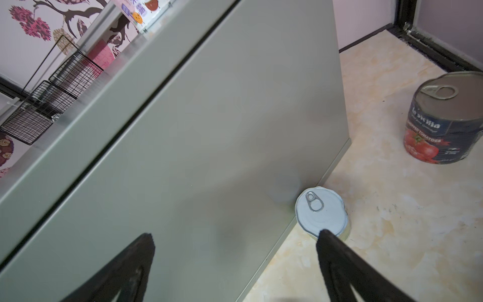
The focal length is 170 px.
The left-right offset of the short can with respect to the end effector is 13.6cm right.
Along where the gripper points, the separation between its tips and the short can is 13.1cm.
